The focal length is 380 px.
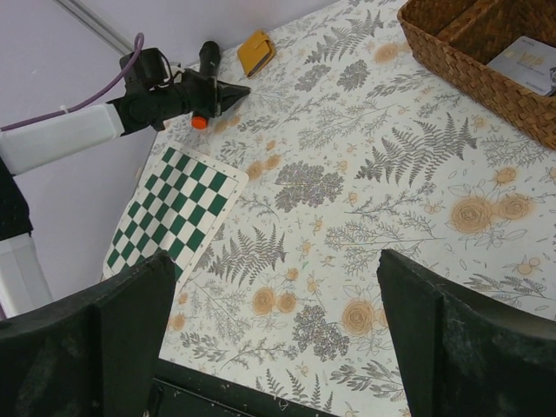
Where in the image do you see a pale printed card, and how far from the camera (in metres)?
(536, 65), 0.425 metres

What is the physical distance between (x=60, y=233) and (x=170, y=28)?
0.543 meters

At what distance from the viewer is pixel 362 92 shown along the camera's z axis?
587 millimetres

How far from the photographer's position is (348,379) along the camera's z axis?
1.364ft

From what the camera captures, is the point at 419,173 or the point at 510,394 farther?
the point at 419,173

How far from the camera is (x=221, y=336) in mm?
549

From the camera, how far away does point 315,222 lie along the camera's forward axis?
0.535 meters

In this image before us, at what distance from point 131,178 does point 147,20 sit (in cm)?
37.7

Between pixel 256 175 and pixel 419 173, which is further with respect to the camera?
pixel 256 175

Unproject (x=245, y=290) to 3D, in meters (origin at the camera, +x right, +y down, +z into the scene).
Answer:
(-0.048, 0.122, 0.559)

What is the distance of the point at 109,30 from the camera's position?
3.053 feet

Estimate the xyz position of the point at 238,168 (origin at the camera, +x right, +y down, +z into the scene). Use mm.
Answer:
(-73, -74, 693)

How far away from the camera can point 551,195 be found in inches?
14.71

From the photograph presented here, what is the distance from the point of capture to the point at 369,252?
18.33 inches

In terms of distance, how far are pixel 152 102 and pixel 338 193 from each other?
34.5 centimetres

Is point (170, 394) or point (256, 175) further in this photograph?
point (256, 175)

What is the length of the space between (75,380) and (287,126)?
0.614 metres

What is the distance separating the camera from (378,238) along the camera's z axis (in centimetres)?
46.7
